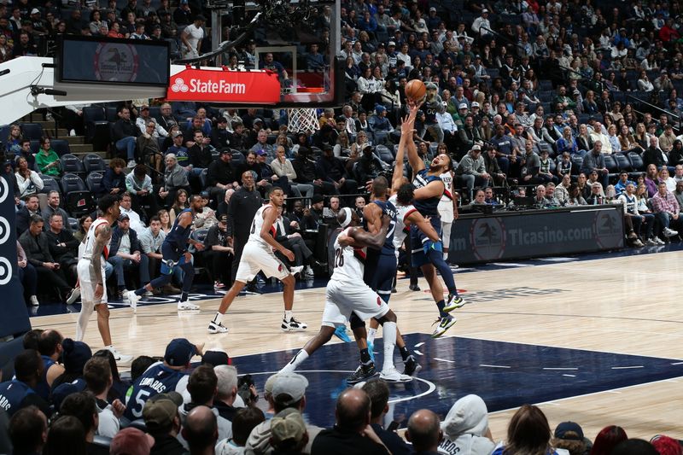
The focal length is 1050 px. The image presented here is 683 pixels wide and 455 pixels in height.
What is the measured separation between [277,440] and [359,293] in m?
4.49

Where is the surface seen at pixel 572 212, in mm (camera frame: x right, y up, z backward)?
(4883, 325, -22156)

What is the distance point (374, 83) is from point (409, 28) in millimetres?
4191

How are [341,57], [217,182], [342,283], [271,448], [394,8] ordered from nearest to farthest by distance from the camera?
[271,448], [342,283], [341,57], [217,182], [394,8]

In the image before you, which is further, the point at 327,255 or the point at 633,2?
the point at 633,2

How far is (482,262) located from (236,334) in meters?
9.03

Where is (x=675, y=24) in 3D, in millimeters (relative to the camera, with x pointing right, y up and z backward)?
(11253, 6841, -35281)

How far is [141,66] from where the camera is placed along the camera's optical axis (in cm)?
1015

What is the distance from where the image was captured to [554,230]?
2194 centimetres

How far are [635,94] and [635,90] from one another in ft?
1.77

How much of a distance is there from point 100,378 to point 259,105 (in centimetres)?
740

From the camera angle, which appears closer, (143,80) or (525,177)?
(143,80)

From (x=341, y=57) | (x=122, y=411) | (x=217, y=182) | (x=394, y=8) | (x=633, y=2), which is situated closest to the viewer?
(x=122, y=411)

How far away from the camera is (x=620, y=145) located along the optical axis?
2734 cm

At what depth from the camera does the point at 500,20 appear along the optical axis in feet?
103

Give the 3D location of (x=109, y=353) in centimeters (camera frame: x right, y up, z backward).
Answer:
(-154, -84, -698)

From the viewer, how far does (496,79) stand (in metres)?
27.3

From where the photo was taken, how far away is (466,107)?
2516cm

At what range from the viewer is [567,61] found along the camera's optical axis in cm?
3097

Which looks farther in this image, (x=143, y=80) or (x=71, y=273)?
(x=71, y=273)

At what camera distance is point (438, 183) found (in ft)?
40.2

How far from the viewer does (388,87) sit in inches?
971

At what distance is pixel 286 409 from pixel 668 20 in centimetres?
3254
